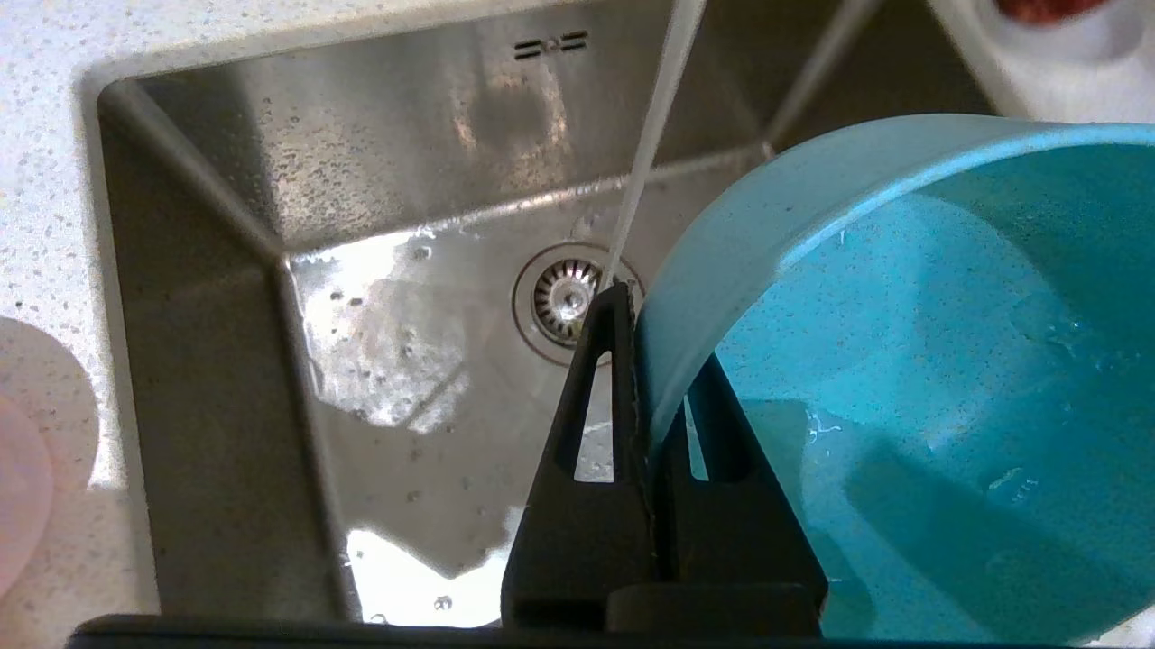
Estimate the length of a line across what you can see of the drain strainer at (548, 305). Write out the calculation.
True span ~ 10.0 cm
Opposite edges: (533, 348), (571, 243)
Apparent span = sqrt((571 - 533)**2 + (348 - 243)**2) = 112 px
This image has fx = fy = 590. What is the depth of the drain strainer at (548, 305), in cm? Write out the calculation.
Depth = focal length * true span / apparent span = 590 * 10.0 / 112 = 52.7 cm
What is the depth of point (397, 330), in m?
0.48
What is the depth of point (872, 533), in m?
0.16
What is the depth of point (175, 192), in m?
0.35
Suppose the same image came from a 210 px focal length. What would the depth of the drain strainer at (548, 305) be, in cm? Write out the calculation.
Depth = focal length * true span / apparent span = 210 * 10.0 / 112 = 18.8 cm
